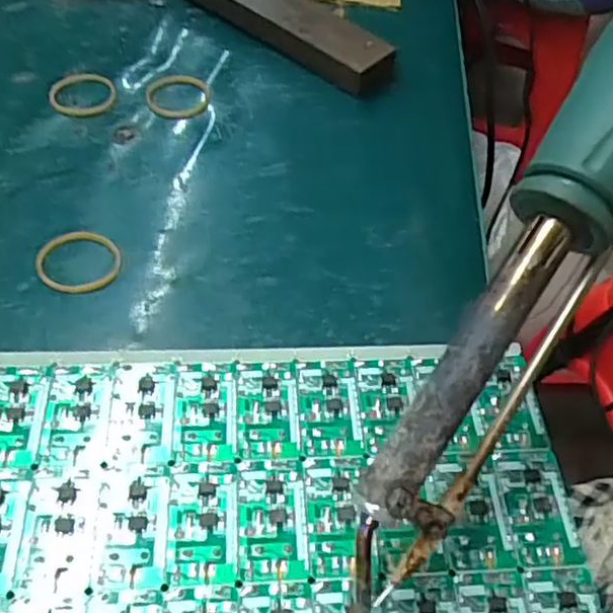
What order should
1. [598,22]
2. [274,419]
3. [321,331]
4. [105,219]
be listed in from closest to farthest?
1. [274,419]
2. [321,331]
3. [105,219]
4. [598,22]

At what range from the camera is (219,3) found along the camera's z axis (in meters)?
0.364

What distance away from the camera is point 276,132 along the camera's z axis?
31.7cm

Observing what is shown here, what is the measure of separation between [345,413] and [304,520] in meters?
0.036

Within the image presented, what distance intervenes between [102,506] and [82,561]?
0.015 metres

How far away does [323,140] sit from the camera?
31.7cm

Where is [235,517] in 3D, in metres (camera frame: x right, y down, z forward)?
(-0.020, 0.059, 0.193)

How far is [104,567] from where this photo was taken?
18.2 cm

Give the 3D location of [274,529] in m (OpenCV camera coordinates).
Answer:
(-0.009, 0.062, 0.191)

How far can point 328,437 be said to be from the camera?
21.0 cm

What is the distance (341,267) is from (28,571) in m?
0.150

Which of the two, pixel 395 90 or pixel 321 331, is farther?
pixel 395 90

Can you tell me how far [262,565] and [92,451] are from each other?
0.060m

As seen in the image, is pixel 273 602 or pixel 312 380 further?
pixel 312 380

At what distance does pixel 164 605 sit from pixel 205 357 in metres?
0.077

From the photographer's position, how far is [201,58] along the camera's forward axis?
0.347 meters

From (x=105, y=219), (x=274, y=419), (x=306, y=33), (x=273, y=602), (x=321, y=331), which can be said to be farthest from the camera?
(x=306, y=33)

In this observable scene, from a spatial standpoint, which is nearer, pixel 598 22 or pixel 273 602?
pixel 273 602

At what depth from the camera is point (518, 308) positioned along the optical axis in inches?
6.53

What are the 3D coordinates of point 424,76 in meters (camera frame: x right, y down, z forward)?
(0.060, -0.118, 0.351)

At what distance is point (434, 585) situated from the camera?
185 millimetres

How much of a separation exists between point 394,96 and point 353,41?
0.111 ft

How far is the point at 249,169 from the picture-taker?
11.91 inches
